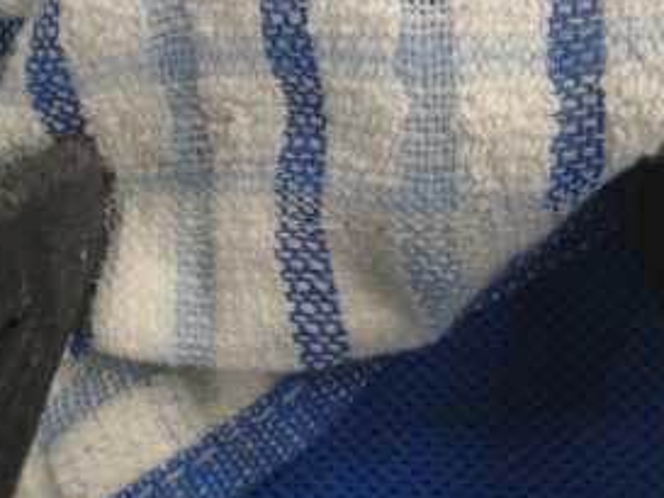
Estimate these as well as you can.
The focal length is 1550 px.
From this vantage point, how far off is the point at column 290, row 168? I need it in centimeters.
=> About 14.6 cm.
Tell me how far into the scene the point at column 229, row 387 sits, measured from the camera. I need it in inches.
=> Looks like 6.3 in.
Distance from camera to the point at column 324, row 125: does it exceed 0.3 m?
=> no
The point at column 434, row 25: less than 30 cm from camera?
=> yes
